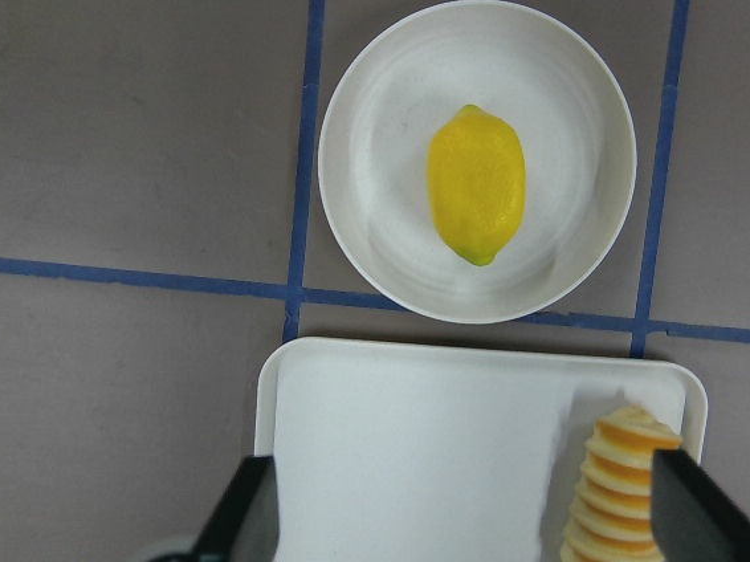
Where's the bowl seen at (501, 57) relative to you, gripper frame, all three ways in cm? A rough figure will do.
=> right 4 cm / up 15 cm / forward 25 cm
